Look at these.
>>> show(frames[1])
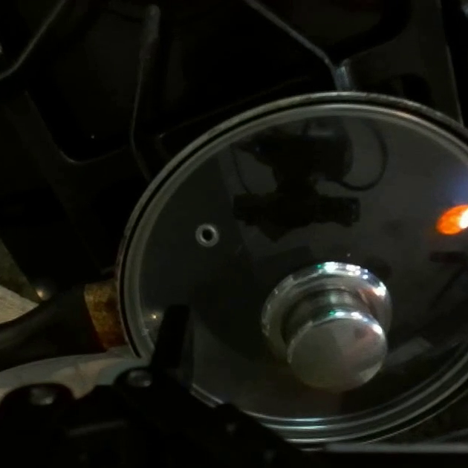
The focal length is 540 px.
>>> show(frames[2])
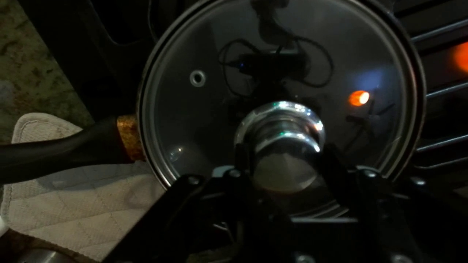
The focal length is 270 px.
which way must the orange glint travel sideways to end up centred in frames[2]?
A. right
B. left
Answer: B. left
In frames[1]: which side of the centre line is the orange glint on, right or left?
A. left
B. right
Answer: B. right
